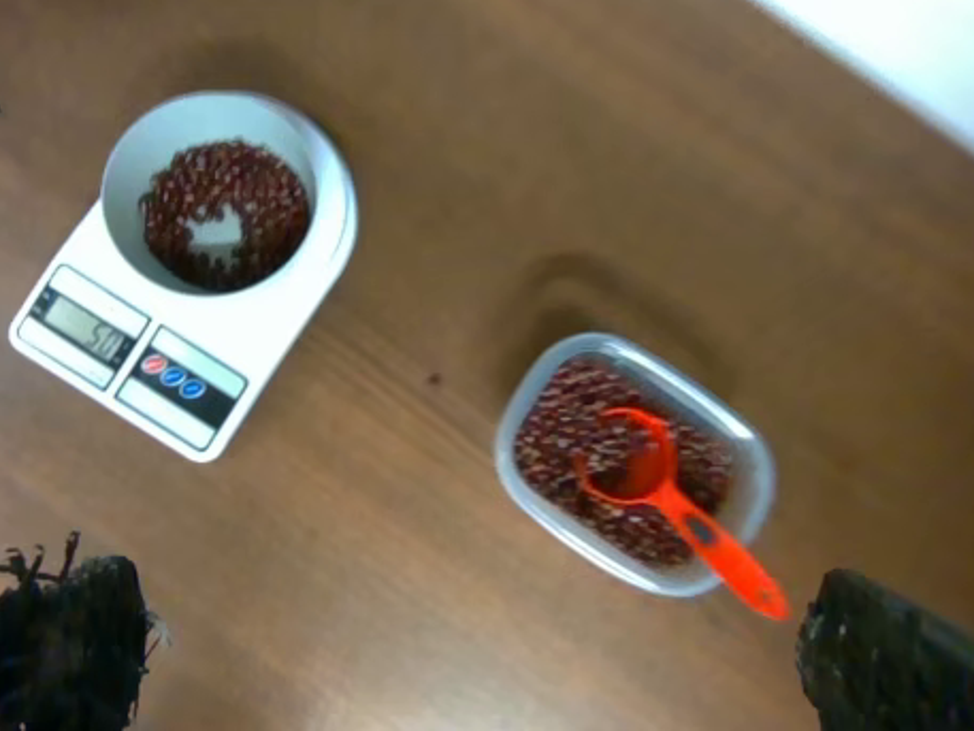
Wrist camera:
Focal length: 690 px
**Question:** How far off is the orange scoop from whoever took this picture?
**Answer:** Roughly 16.8 inches.

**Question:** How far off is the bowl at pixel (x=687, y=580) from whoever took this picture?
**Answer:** Roughly 15.8 inches.

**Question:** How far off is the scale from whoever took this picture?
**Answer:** Roughly 17.2 inches.

